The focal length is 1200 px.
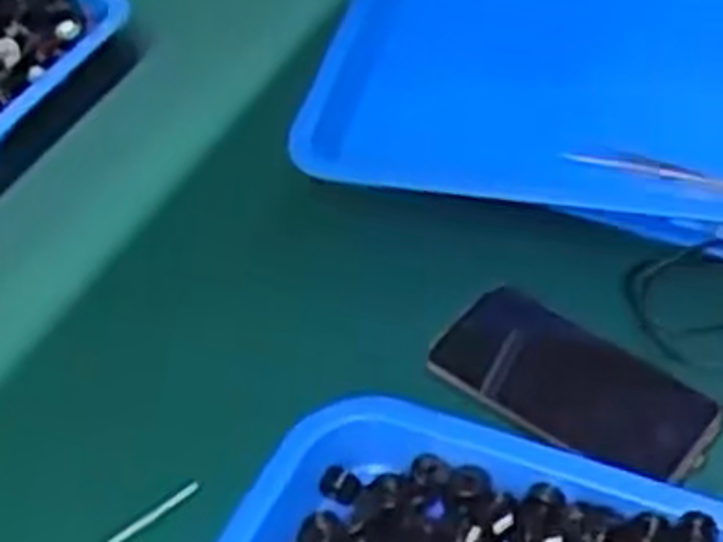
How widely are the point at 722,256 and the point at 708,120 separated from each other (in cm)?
15.0

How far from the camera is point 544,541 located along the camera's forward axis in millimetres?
589

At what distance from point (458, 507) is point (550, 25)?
35.6 cm

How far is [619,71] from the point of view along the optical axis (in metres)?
0.808

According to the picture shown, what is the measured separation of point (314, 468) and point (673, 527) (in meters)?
0.189

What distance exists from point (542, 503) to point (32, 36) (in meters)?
0.497

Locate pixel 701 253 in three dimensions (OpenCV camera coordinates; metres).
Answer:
(0.204, -0.011, 0.700)

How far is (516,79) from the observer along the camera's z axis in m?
0.804

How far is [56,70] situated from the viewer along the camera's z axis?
86.1 centimetres

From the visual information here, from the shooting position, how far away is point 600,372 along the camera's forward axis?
0.666 meters

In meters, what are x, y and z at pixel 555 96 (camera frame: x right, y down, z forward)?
(0.133, -0.120, 0.811)

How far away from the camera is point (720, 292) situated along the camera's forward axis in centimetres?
69.9

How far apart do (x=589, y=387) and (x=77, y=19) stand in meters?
0.457

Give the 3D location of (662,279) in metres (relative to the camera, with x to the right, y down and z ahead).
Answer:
(0.182, 0.005, 0.707)

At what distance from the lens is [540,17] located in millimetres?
807

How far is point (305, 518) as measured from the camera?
24.79 inches

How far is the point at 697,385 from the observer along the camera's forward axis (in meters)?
0.650
